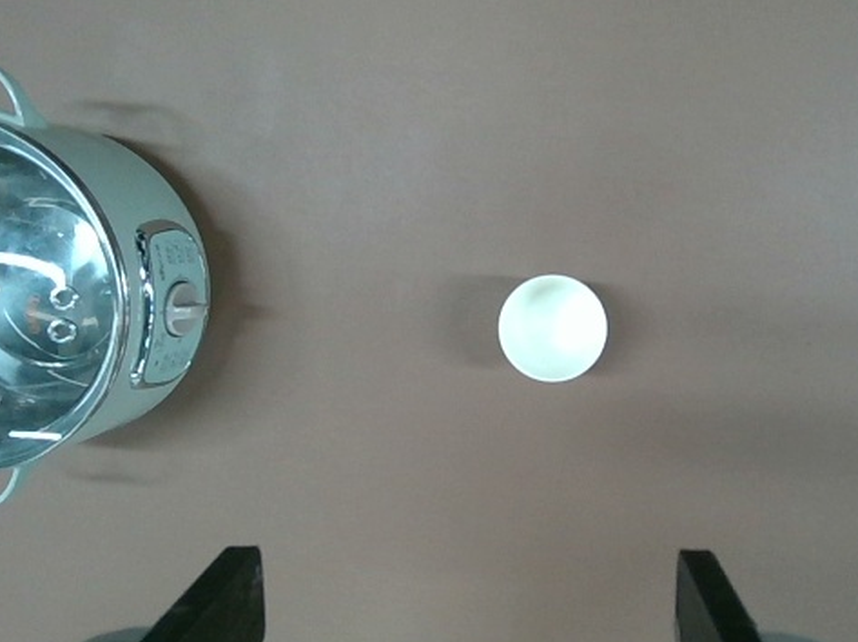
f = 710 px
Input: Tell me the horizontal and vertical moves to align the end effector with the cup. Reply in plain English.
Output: Needs 4 centimeters right and 3 centimeters up to point at the cup.
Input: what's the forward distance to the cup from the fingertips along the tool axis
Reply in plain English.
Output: Approximately 37 centimeters.
